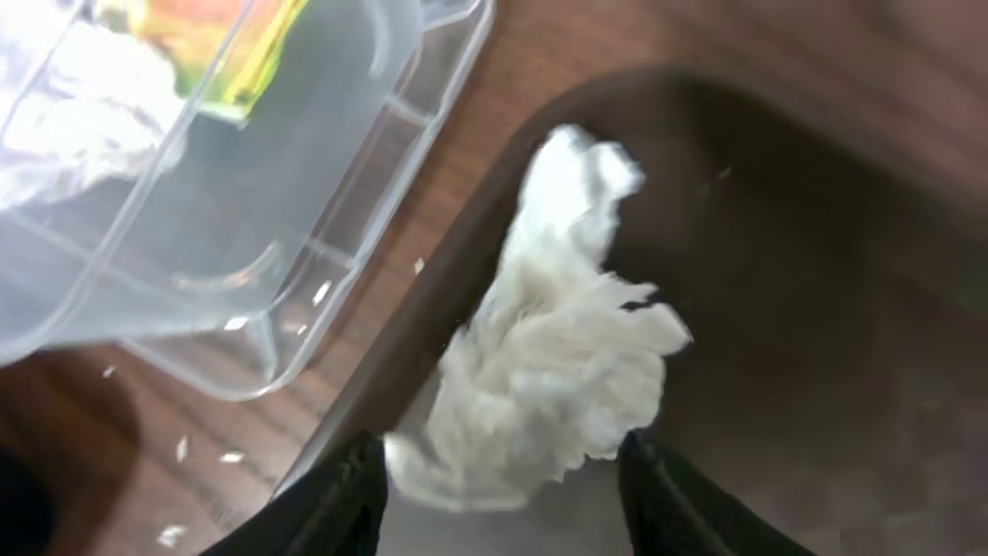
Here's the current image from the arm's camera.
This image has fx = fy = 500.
how far is the hand from the white tissue located at (536, 414) at the finger tips
Measure in mm. 12 mm away.
